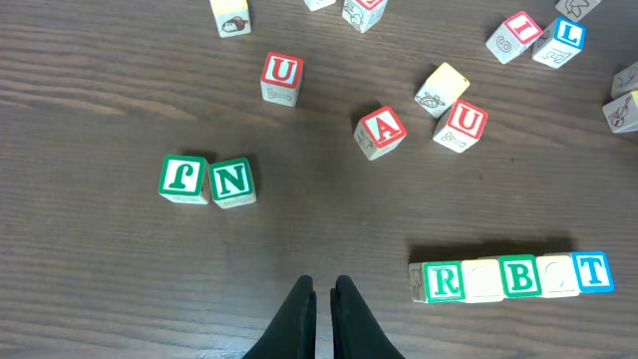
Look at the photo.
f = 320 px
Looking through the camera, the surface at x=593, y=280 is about 0.242 m away.
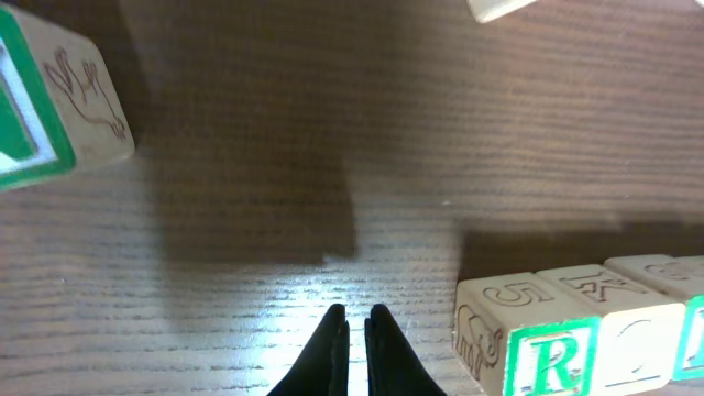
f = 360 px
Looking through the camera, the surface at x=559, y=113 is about 0.116 m away.
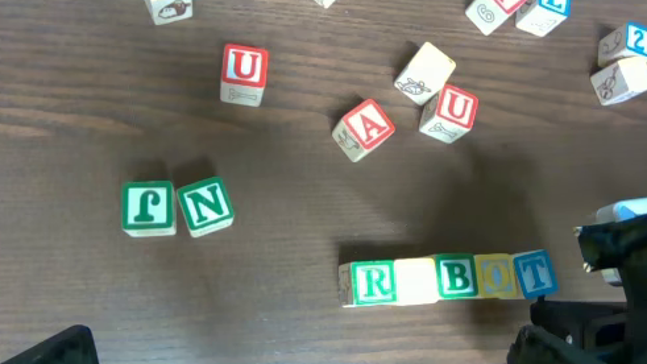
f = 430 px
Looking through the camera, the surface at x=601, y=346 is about 0.226 m away.
